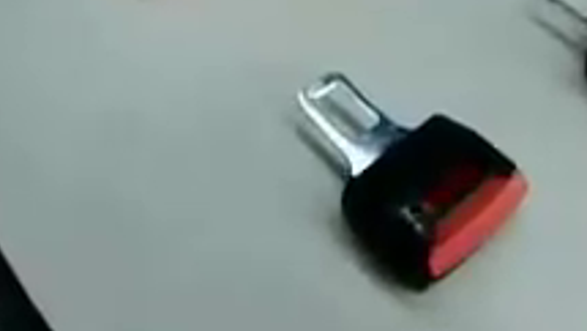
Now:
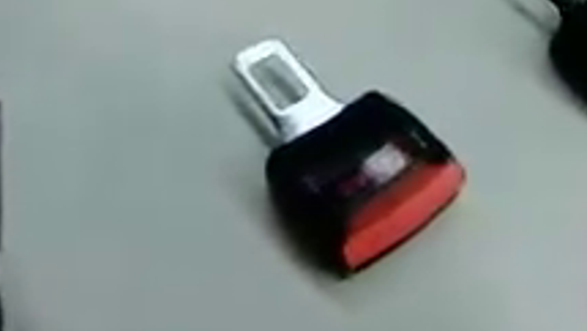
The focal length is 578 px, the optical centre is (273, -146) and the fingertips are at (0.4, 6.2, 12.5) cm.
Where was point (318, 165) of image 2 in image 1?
[397, 187]
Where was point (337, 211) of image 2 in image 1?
[420, 226]
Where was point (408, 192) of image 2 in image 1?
[480, 206]
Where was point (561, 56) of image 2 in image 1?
out of view
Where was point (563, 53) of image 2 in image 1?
out of view
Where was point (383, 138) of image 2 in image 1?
[455, 157]
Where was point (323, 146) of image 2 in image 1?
[400, 169]
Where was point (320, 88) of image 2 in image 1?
[382, 116]
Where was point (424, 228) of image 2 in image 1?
[492, 237]
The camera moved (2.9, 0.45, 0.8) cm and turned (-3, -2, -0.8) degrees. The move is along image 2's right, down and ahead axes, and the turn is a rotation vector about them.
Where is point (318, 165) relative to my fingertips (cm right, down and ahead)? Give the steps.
Match in image 1: (397, 187)
Lens distortion: too large to triangulate
Estimated depth ≈ 15.2 cm
Right of the camera ≈ 1.3 cm
Down from the camera ≈ 9.1 cm
From the fingertips = (right, down, depth) - fingertips = (1.3, 9.1, 15.2) - (0.4, 6.2, 12.5) = (0.9, 2.9, 2.7) cm
Between the fingers? no
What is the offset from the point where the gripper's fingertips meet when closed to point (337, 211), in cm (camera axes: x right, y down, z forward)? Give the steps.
Match in image 1: (420, 226)
Lens distortion: too large to triangulate
Estimated depth ≈ 13.9 cm
Right of the camera ≈ 1.8 cm
Down from the camera ≈ 10.0 cm
From the fingertips = (right, down, depth) - fingertips = (1.8, 10.0, 13.9) - (0.4, 6.2, 12.5) = (1.4, 3.8, 1.4) cm
Between the fingers? no
